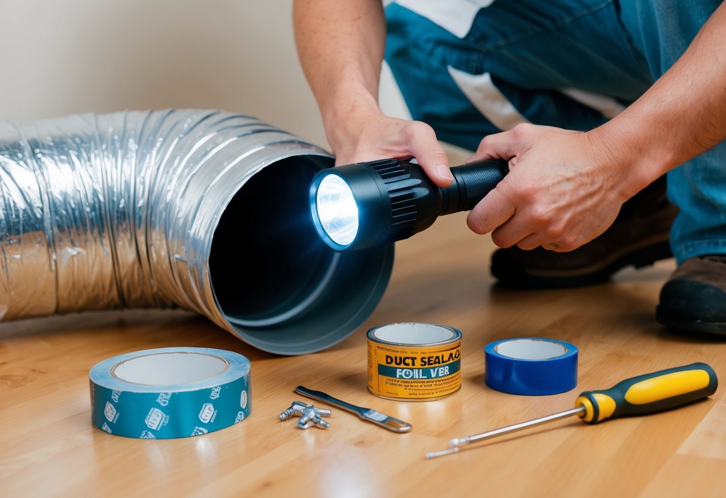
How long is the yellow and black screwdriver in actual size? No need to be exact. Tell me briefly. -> I'd say 19 centimeters.
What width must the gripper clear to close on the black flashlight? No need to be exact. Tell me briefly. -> About 6 centimeters.
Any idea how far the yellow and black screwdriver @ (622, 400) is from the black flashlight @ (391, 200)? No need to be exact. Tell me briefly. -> approx 20 centimeters
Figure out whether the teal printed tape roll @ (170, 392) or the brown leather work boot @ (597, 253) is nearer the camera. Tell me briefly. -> The teal printed tape roll is closest.
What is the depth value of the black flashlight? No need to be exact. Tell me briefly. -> Somewhere near 81 centimeters.
